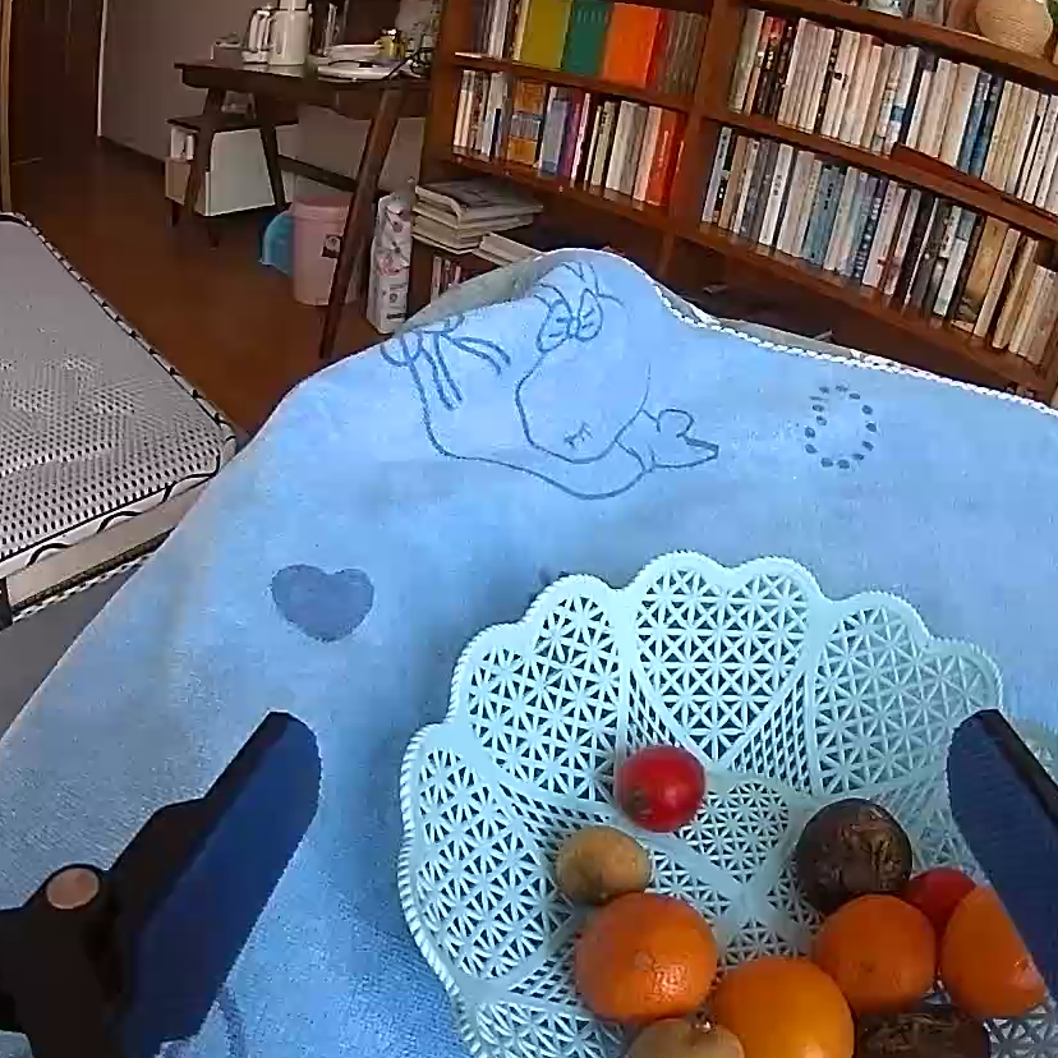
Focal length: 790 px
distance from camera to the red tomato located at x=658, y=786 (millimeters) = 234
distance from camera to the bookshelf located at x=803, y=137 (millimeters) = 1364
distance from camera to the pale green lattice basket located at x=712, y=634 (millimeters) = 281
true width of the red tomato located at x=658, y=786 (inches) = 1.2
